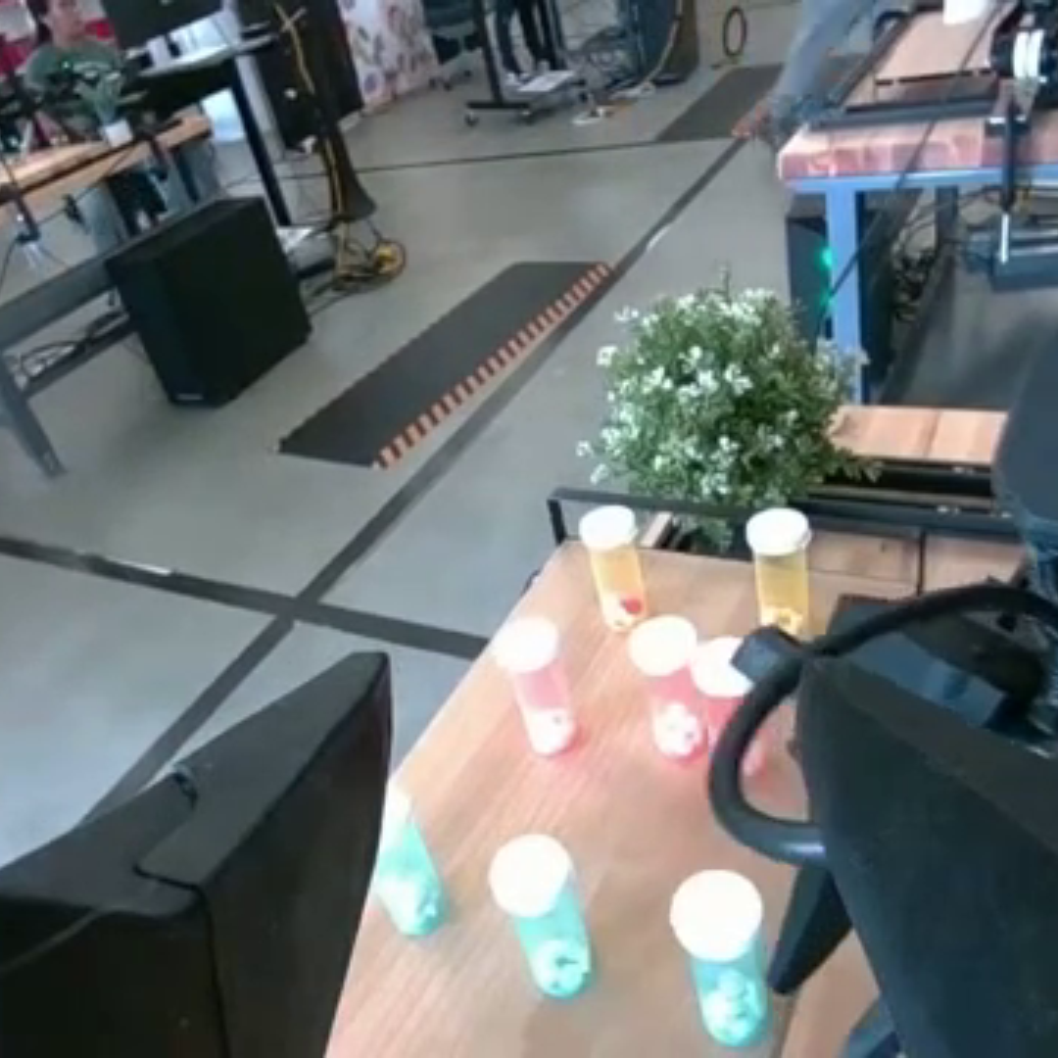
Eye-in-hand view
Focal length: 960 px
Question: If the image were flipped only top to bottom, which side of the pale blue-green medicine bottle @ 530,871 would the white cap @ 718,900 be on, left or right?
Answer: Right

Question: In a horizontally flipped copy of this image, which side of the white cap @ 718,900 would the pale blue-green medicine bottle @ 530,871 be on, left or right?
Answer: Right

